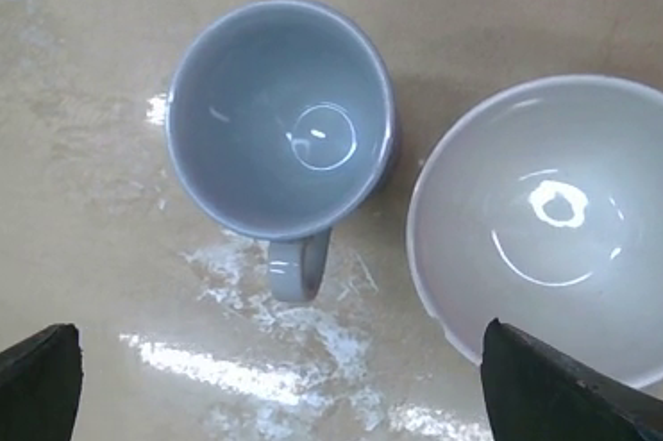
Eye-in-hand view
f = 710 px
For a person standing where the camera is and facing the same way, which hand, left or right, is nearer to the bowl at pixel x=581, y=224?

Right.

If this photo were printed on thin paper, held up to a light and viewed from the back, on which side would the bowl at pixel x=581, y=224 be: left or right?

Left.

